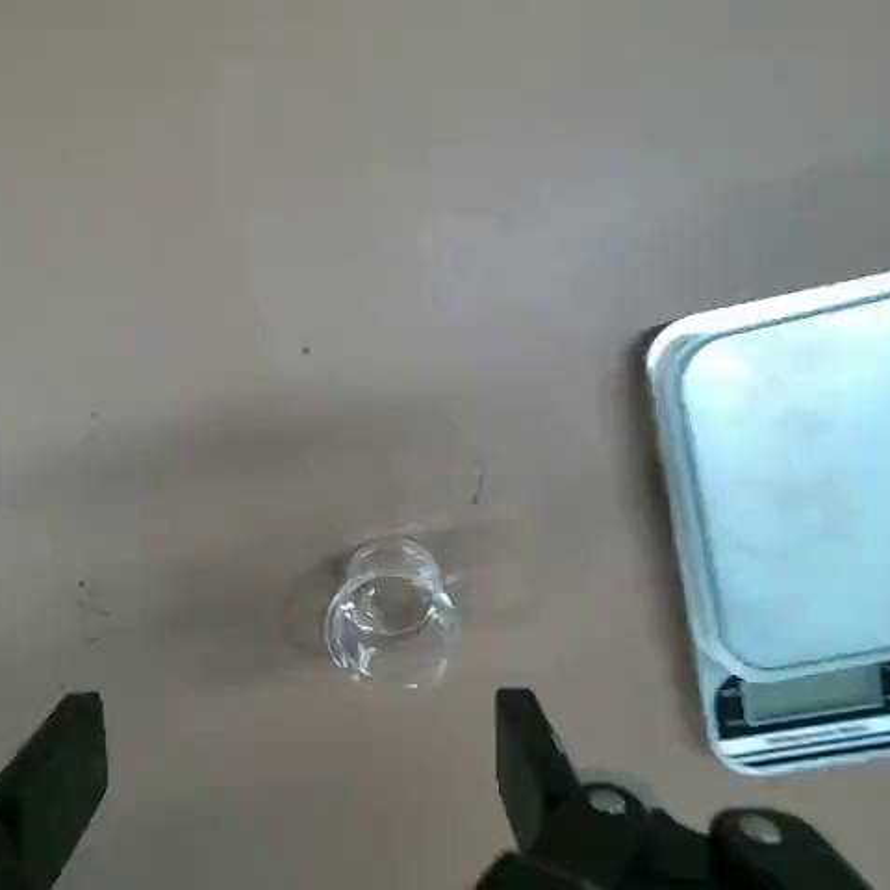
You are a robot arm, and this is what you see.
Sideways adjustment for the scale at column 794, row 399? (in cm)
Close to 18.3 centimeters right.
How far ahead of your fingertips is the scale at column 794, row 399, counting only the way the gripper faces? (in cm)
Approx. 13.0 centimeters.
